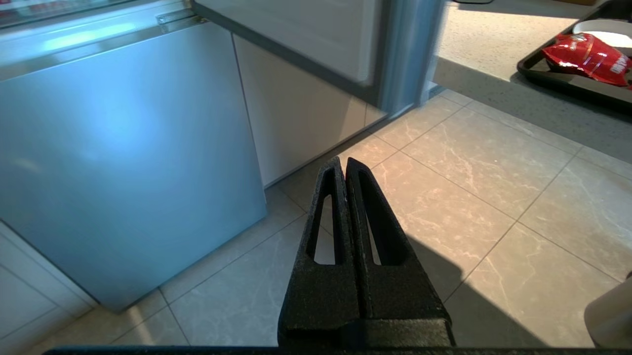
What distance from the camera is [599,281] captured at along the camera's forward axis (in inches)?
42.91

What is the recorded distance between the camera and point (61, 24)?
24.86 inches

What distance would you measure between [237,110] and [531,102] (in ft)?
2.389

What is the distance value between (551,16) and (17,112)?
964 mm

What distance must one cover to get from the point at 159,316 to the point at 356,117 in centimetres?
107.2

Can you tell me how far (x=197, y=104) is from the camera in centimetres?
82.8

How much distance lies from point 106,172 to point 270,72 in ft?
1.761

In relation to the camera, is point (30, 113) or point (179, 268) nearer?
point (30, 113)

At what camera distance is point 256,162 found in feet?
3.531

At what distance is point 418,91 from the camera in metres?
0.432

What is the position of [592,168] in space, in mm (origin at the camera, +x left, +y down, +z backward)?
(-1226, -24, -1442)

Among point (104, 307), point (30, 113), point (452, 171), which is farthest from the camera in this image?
point (452, 171)

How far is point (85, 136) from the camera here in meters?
0.692

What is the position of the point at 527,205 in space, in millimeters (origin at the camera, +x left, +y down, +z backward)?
(-847, 127, -1309)

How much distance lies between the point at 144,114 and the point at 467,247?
1.116m

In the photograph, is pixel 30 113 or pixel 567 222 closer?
pixel 30 113

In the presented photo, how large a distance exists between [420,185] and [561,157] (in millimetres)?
699

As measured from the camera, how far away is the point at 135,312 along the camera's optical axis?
3.385 feet

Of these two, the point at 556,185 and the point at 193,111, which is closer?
the point at 193,111

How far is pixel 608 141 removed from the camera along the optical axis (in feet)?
1.108

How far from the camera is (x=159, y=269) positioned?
103.4 cm

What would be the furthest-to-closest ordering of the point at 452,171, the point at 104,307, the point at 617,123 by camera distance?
the point at 452,171, the point at 104,307, the point at 617,123

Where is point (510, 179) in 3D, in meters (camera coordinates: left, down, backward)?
(-0.835, 0.024, -1.402)
